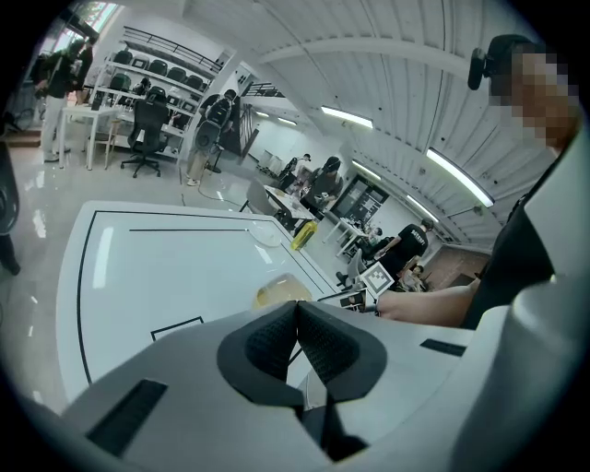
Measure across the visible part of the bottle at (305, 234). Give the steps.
Physical size ≈ 15.9 cm
Edges: (293, 249), (315, 222)
Size in pixels = sqrt((315 - 293)^2 + (249 - 222)^2) = 35 px
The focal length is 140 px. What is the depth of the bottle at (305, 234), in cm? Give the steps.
Depth = focal length * physical size / size in pixels = 140 * 15.9 / 35 = 63.6 cm
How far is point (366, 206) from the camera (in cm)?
473.8
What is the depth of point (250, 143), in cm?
498.8
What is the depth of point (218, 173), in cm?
302.7
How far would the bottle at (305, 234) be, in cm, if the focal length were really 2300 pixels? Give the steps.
Depth = focal length * physical size / size in pixels = 2300 * 15.9 / 35 = 1044.9 cm
